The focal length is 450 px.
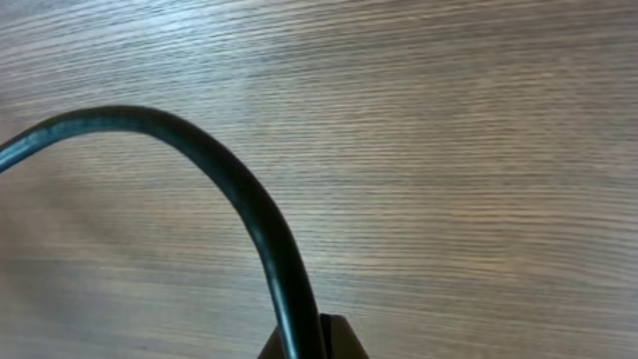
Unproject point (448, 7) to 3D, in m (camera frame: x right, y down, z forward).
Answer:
(0.048, -0.064, 0.166)

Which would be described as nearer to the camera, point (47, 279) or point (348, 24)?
point (348, 24)

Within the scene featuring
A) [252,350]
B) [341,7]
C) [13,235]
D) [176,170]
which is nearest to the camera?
[341,7]

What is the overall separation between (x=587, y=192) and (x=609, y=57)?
0.054m

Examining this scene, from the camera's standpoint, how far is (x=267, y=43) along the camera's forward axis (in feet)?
0.638

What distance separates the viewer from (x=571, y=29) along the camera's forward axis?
15.7cm

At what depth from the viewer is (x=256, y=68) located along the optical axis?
20.1 cm

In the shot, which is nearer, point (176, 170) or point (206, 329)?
point (176, 170)

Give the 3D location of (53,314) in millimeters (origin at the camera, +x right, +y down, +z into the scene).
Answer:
(-204, 103, 342)

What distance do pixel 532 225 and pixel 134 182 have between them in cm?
20.8

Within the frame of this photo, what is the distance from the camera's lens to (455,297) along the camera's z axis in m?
0.222

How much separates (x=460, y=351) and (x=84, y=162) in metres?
0.235

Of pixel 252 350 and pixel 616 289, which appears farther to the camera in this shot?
pixel 252 350

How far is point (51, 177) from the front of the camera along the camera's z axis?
275 mm

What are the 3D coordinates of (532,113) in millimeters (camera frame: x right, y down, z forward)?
(83, -26, 174)

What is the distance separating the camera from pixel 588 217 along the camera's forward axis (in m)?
0.184

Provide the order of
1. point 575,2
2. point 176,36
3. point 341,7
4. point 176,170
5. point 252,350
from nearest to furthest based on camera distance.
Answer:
point 575,2
point 341,7
point 176,36
point 176,170
point 252,350

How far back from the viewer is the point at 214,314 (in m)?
0.284

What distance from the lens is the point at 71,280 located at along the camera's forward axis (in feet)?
1.036

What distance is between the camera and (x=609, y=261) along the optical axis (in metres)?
0.190

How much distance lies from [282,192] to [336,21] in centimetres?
8.8

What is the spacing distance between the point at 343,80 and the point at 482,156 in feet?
0.219

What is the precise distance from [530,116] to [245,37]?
4.86 inches
